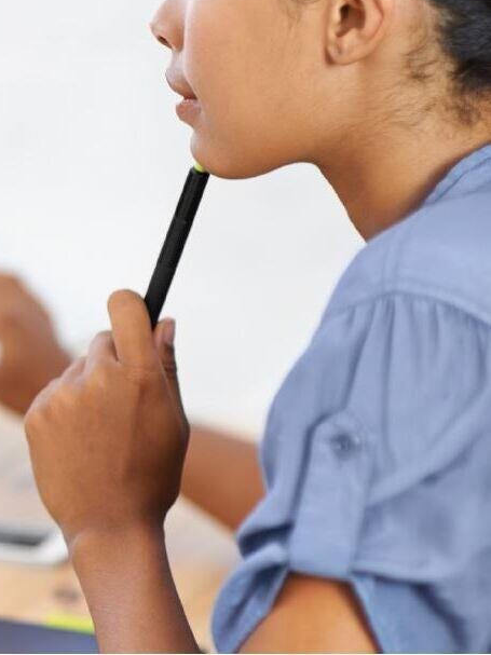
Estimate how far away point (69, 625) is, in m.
1.380
